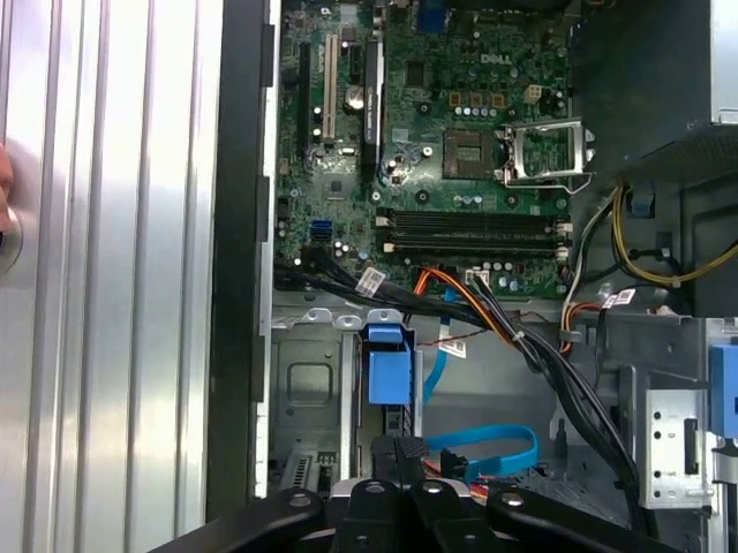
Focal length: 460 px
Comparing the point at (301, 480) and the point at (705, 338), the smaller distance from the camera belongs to the point at (705, 338).
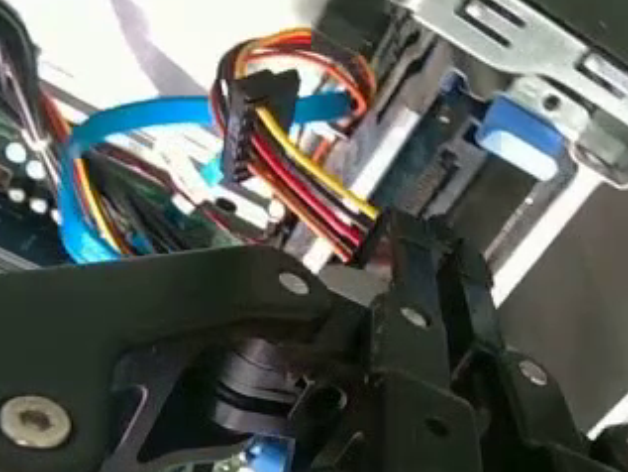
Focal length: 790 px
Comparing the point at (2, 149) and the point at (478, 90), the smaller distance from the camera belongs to the point at (478, 90).
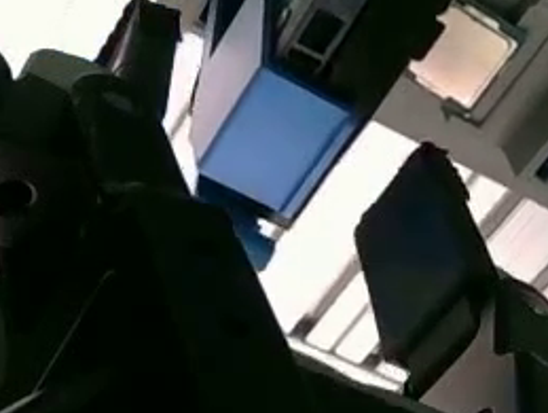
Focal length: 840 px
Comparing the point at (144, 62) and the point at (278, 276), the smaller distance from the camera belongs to the point at (144, 62).
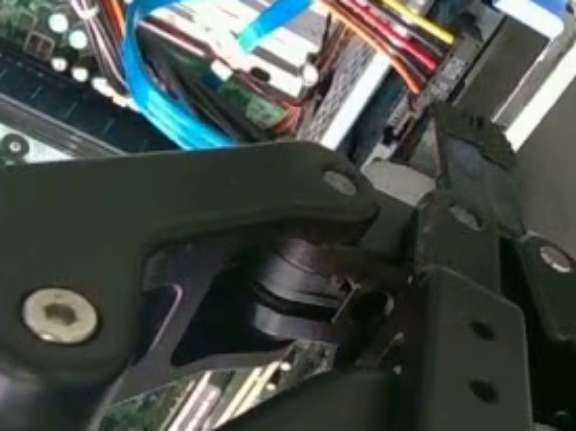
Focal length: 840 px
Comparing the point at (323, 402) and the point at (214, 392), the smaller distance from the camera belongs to the point at (323, 402).
